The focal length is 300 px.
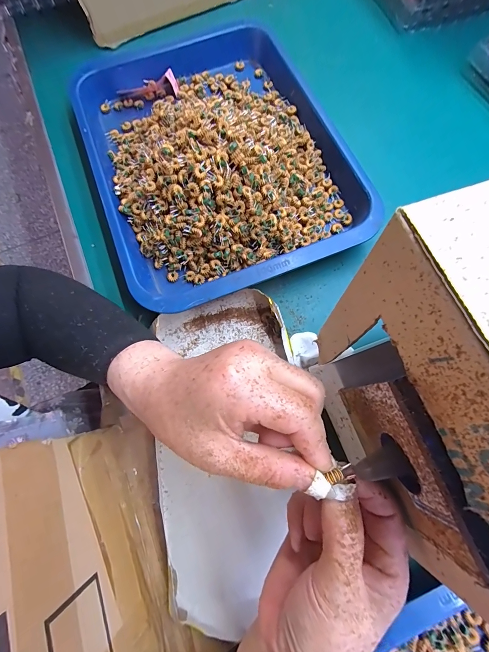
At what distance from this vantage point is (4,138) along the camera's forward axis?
4.440 ft

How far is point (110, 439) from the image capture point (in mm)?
282

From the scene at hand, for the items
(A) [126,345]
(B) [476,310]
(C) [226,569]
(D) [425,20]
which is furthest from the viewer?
(D) [425,20]

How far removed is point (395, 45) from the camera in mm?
470

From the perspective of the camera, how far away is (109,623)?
0.20 metres

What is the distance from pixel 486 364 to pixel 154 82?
52.1 centimetres

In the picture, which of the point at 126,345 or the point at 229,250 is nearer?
the point at 126,345

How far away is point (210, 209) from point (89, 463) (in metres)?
0.26

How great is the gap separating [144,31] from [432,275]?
61.5 centimetres

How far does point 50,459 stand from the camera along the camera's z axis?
203 mm

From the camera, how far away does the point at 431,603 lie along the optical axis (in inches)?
9.06

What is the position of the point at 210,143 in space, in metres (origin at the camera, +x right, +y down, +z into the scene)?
(-0.035, -0.187, 0.306)

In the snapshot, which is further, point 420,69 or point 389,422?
point 420,69

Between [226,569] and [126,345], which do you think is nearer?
[126,345]

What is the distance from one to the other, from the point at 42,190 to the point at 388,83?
4.336 ft

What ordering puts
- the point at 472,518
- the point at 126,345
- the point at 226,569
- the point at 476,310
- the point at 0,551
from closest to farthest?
the point at 476,310 < the point at 472,518 < the point at 0,551 < the point at 126,345 < the point at 226,569

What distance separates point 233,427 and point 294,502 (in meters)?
0.10

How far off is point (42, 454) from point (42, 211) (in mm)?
1370

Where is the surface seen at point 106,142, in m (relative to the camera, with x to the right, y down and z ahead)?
(-0.187, -0.248, 0.404)

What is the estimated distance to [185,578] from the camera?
0.853 feet

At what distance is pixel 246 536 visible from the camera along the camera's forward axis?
27.0 cm

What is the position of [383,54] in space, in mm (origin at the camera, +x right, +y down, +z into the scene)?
(222, -433, 477)

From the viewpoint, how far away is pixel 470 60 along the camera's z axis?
42.1 cm
